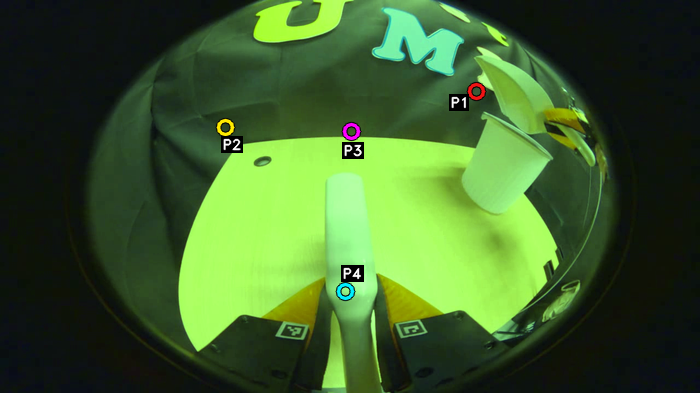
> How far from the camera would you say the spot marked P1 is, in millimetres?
527 millimeters
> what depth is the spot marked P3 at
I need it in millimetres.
658 millimeters
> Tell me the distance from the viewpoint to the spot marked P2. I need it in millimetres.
539 millimeters
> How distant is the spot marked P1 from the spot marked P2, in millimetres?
1174 millimeters
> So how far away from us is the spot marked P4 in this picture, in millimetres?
104 millimeters
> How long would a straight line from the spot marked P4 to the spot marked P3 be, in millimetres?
673 millimeters
